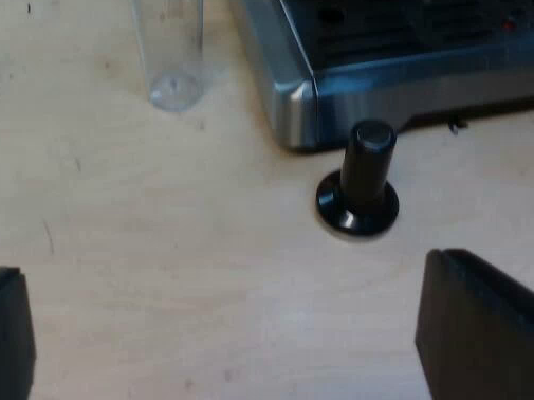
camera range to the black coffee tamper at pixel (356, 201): 0.374 m.
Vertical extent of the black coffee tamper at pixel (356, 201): 0.067 m.
